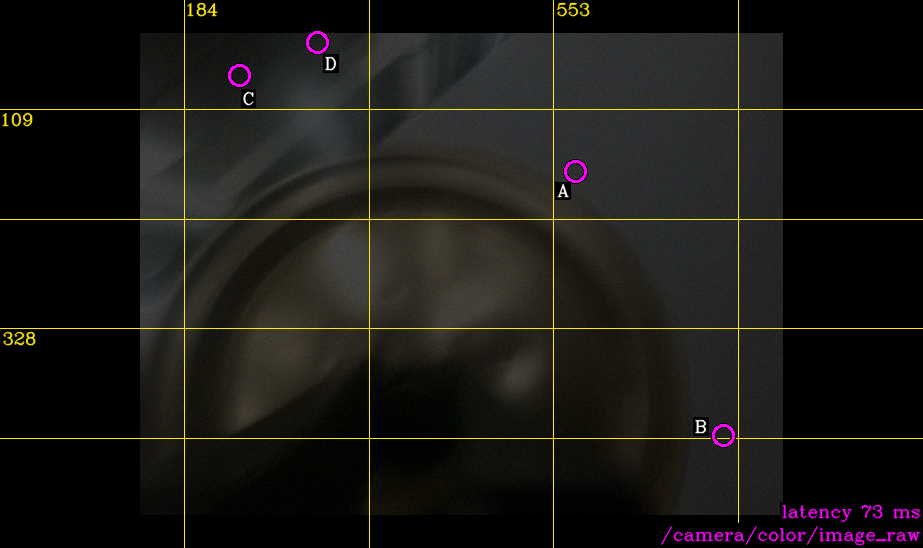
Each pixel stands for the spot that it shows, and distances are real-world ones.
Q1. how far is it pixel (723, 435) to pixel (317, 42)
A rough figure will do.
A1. distance from pixel (723, 435) to pixel (317, 42) is roughly 2.7 meters

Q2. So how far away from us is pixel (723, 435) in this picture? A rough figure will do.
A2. The photo places pixel (723, 435) at a depth of 0.5 meters.

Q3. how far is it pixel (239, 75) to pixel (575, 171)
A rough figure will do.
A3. Measured point to point, pixel (239, 75) and pixel (575, 171) are 2.3 meters apart.

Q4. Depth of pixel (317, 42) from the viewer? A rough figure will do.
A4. Pixel (317, 42) appears at a camera distance of 2.4 meters.

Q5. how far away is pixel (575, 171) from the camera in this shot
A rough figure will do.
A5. In camera coordinates, pixel (575, 171) has a depth of 0.5 meters.

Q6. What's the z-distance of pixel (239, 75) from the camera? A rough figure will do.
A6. The depth of pixel (239, 75) is 2.2 meters.

